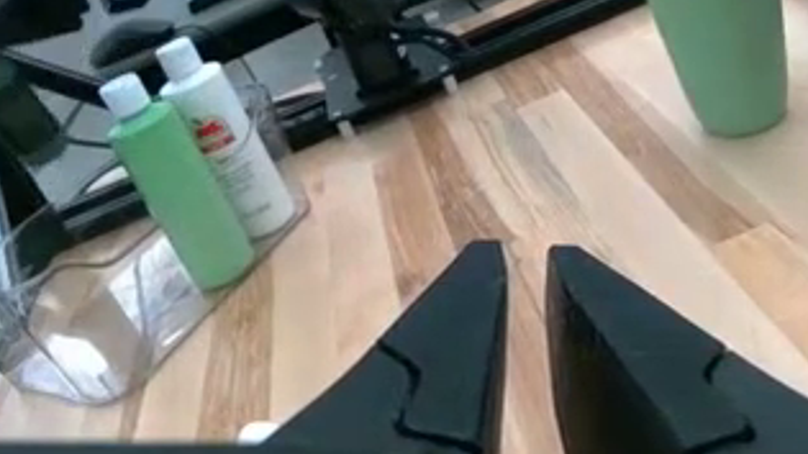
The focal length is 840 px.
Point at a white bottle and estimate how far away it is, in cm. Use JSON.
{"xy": [201, 93], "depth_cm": 59.9}
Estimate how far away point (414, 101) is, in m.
0.800
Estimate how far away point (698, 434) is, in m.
0.060
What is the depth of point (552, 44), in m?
0.805
